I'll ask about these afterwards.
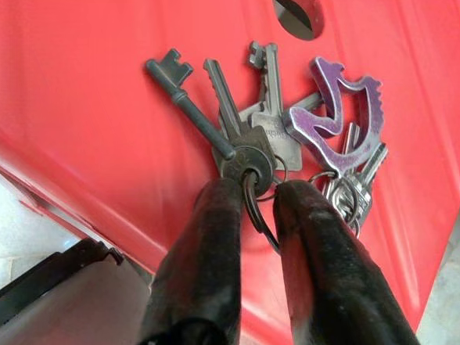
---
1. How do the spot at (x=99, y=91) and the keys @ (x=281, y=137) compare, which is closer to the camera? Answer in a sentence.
Depth-wise, of the spot at (x=99, y=91) and the keys @ (x=281, y=137), the nearer is the spot at (x=99, y=91).
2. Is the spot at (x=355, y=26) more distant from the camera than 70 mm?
yes
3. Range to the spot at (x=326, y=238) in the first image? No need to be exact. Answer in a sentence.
In camera coordinates, the spot at (x=326, y=238) in the first image has a depth of 65 mm.
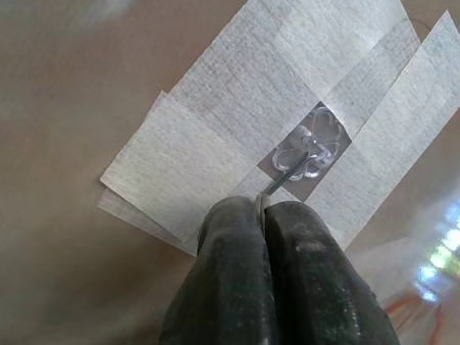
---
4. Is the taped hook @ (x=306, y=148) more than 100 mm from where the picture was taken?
yes
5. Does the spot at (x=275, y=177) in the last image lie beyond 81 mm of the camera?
yes
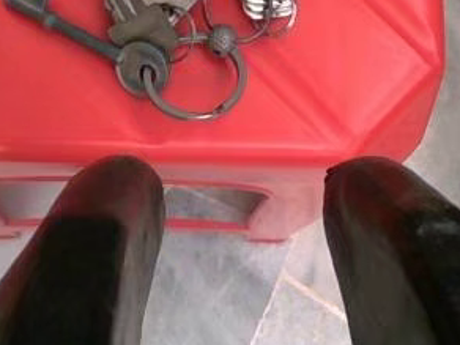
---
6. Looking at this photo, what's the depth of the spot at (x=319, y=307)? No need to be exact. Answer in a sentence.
In camera coordinates, the spot at (x=319, y=307) has a depth of 660 mm.
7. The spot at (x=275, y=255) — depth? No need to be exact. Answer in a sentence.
From where the picture was taken, the spot at (x=275, y=255) is about 660 mm away.
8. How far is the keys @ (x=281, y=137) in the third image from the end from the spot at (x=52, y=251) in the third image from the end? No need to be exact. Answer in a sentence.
The distance separating the keys @ (x=281, y=137) in the third image from the end and the spot at (x=52, y=251) in the third image from the end is roughly 472 mm.
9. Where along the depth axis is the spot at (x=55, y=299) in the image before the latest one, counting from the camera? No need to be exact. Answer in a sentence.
In camera coordinates, the spot at (x=55, y=299) in the image before the latest one has a depth of 103 mm.
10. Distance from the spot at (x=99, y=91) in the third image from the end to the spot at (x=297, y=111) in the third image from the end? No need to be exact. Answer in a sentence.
The Euclidean distance from the spot at (x=297, y=111) in the third image from the end to the spot at (x=99, y=91) in the third image from the end measures 73 mm.
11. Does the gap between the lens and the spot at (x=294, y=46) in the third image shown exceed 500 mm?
no
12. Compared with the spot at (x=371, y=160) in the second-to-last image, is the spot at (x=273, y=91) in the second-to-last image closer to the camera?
yes
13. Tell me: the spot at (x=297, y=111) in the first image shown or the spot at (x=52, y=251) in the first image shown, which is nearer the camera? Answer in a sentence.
From the camera's viewpoint, the closer of the spot at (x=297, y=111) in the first image shown and the spot at (x=52, y=251) in the first image shown is the spot at (x=297, y=111) in the first image shown.
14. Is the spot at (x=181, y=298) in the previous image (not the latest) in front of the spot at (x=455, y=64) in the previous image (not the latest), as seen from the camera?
yes
